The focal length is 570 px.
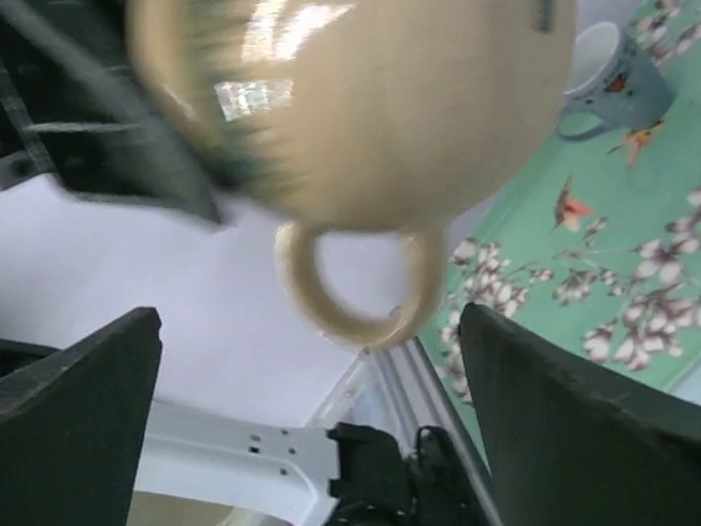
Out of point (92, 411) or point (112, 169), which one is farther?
point (112, 169)

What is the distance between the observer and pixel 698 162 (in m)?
0.462

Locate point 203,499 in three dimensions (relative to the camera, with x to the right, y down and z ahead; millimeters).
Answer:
(-109, 174, 414)

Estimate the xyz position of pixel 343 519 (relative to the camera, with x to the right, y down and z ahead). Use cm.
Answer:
(-0.6, 19.3, 43.1)

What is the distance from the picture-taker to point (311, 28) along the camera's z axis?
4.27 inches

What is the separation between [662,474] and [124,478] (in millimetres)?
101

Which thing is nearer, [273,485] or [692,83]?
[273,485]

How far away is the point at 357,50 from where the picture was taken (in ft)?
0.353

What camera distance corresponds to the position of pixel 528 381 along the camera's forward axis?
107mm

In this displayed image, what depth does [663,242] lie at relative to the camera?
0.458 meters

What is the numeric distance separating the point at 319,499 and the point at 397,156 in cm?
36.6

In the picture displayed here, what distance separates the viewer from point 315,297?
17.9 centimetres

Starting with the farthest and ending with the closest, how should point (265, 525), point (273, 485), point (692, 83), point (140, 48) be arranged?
1. point (265, 525)
2. point (692, 83)
3. point (273, 485)
4. point (140, 48)

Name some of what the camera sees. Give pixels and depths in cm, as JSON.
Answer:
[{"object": "small grey-blue mug", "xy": [602, 75], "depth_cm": 47.9}]

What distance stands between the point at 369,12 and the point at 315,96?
0.73 inches

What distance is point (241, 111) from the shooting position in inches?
4.62

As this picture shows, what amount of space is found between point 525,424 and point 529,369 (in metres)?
0.011

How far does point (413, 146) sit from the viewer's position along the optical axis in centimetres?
11.5
